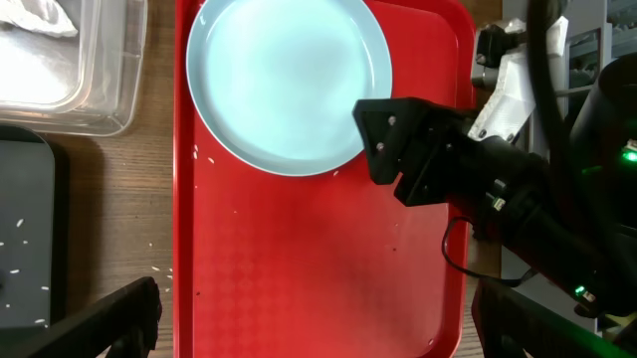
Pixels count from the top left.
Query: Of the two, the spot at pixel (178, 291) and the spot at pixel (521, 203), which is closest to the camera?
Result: the spot at pixel (521, 203)
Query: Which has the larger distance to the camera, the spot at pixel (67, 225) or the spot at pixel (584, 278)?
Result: the spot at pixel (67, 225)
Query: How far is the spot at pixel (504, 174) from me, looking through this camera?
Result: 18.6 cm
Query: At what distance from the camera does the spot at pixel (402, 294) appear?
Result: 34.9 cm
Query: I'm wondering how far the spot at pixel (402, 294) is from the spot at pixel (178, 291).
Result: 22.5 cm
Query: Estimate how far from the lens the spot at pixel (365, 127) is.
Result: 25.3 cm
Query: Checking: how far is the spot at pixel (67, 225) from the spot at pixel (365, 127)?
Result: 25.2 cm
